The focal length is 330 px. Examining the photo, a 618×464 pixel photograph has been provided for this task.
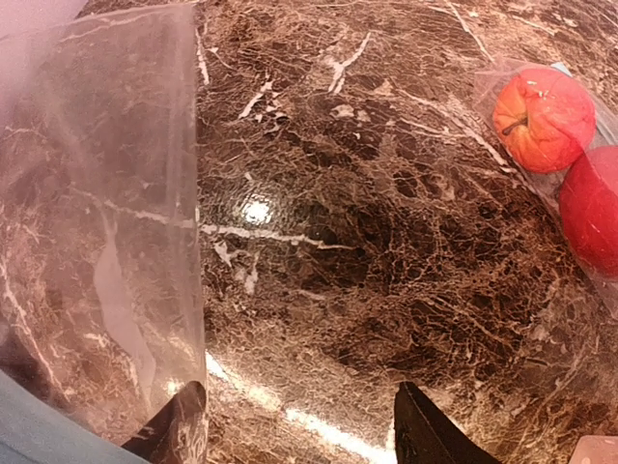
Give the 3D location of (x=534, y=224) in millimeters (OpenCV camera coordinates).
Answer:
(154, -5, 180)

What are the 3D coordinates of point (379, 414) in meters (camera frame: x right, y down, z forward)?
(0.049, 0.112, 0.179)

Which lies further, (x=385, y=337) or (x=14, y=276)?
(x=14, y=276)

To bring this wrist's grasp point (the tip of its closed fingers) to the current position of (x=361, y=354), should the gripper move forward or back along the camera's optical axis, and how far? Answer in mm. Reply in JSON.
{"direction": "forward", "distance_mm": 97}

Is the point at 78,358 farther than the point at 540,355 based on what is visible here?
Yes

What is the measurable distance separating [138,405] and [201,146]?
211 mm

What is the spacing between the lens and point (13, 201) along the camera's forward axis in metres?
0.303

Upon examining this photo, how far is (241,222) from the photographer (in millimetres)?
225

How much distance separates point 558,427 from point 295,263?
21.7 cm

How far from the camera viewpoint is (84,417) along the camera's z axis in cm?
22.3

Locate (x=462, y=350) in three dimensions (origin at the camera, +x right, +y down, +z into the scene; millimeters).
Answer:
(99, 72, 177)

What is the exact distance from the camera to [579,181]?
0.444 feet

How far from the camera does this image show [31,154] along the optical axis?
311 millimetres

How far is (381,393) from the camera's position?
0.182m

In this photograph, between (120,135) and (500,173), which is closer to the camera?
(500,173)

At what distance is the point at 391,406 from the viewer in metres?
0.179

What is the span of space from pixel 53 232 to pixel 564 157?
1.379ft

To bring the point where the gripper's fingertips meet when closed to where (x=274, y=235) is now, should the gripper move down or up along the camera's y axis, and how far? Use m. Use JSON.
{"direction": "up", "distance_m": 0.050}

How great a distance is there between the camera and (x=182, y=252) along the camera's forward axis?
0.757 feet

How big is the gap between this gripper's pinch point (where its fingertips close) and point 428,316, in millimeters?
120

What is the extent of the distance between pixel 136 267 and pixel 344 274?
0.522 ft

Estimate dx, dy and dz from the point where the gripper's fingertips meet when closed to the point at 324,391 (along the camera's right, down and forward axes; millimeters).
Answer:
(15, 47, 96)

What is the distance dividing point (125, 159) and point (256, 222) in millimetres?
146

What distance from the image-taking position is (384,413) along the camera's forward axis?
0.179m

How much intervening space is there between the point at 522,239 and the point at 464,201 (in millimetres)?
47

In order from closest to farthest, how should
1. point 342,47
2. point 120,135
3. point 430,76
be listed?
point 430,76 → point 342,47 → point 120,135

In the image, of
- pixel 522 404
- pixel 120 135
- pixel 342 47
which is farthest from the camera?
pixel 120 135
